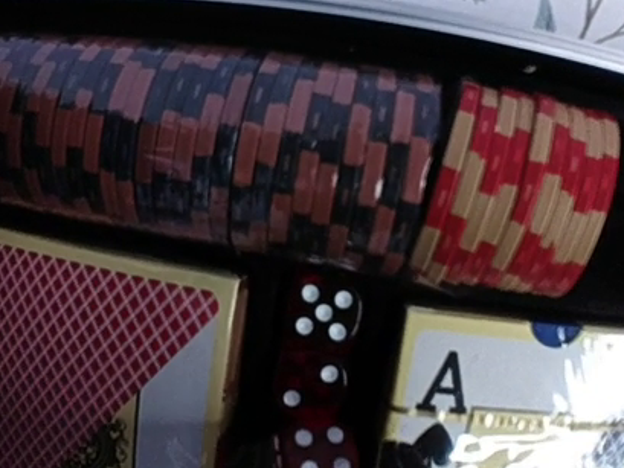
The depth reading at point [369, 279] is 11 cm.
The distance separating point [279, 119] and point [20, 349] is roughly 8 cm.
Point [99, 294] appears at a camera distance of 10 cm.
